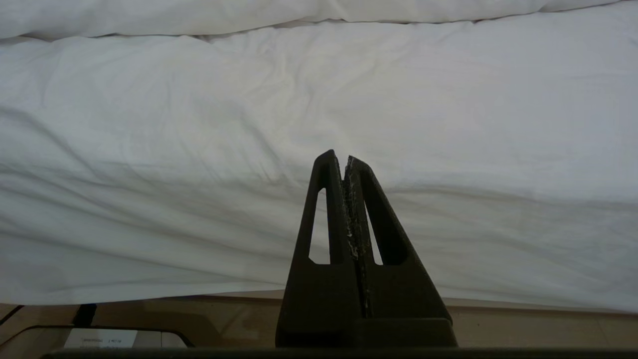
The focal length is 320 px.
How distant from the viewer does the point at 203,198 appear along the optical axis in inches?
12.60

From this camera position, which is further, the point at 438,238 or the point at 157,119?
the point at 438,238

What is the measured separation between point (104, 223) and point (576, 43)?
2.033 ft

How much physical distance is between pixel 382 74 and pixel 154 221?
29.5 cm

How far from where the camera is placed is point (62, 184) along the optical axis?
325 millimetres

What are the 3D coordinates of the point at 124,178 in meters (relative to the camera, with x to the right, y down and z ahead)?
(-0.190, -0.002, 0.313)

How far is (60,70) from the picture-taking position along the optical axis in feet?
1.115

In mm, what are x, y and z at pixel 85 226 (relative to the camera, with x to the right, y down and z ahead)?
(-273, 53, 374)

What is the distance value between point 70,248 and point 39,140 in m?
0.169

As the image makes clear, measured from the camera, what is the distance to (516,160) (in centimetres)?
31.9

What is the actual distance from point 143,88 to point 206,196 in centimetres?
13.1

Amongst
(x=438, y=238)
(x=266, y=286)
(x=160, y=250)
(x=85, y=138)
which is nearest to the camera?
(x=85, y=138)

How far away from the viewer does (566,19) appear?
444mm

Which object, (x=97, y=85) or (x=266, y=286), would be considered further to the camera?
(x=266, y=286)

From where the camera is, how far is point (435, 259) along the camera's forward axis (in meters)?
0.380

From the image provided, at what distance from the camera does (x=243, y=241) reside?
366 millimetres

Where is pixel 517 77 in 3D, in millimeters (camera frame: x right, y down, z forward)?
(226, -119, 370)

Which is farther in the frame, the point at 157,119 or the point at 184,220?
the point at 184,220

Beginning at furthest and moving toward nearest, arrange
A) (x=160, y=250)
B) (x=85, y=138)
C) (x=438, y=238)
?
(x=160, y=250) → (x=438, y=238) → (x=85, y=138)

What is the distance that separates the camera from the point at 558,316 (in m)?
0.759

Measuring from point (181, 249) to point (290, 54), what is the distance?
27.0 centimetres

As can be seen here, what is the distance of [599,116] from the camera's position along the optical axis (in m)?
0.347

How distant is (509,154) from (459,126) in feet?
0.183
